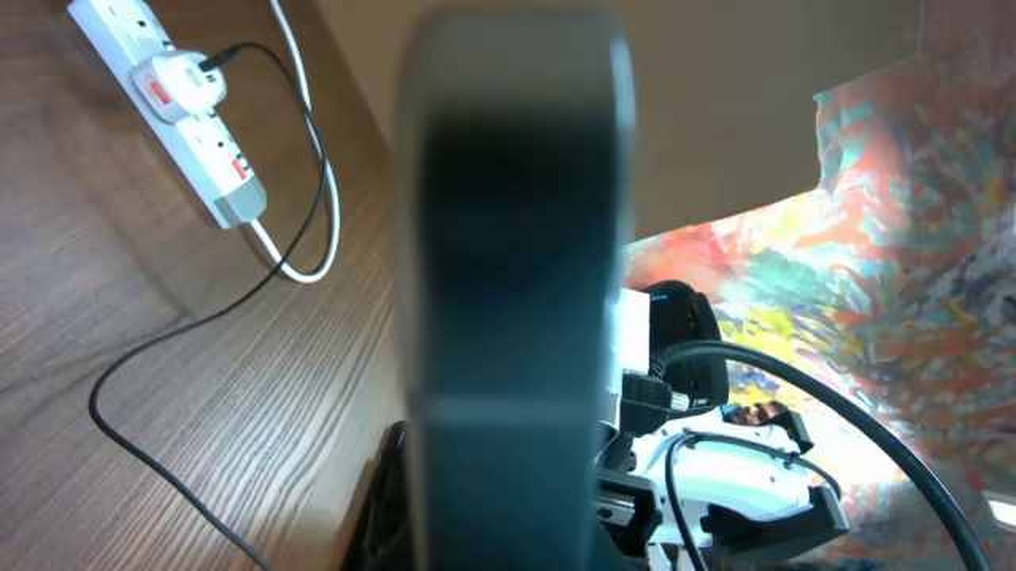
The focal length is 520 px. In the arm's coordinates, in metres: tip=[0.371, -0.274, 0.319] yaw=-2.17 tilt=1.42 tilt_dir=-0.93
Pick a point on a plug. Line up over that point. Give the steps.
Plug: pixel (181, 89)
Where the gripper would land: left of the picture
Gap right in the picture ≈ -0.020 m (as if seen from straight overhead; perspective puts the point's pixel right of the landing spot)
Gap up in the picture ≈ 0.348 m
Picture right, in the arm's axes = (cos(yaw), sin(yaw)) = (cos(-2.17), sin(-2.17)) = (-0.564, -0.826)
Picture up, in the arm's axes = (-sin(yaw), cos(yaw)) = (0.826, -0.564)
Move = gap right × picture right + gap up × picture up = -0.020 × (-0.564, -0.826) + 0.348 × (0.826, -0.564) = (0.299, -0.180) m
New position = tip + move = (0.371, -0.274) + (0.299, -0.180) = (0.670, -0.454) m
Length of the move = √(0.299² + (-0.180)²) = 0.349 m
Lined up to begin with (within 0.02 m)? 0.349 ≥ 0.02, so no
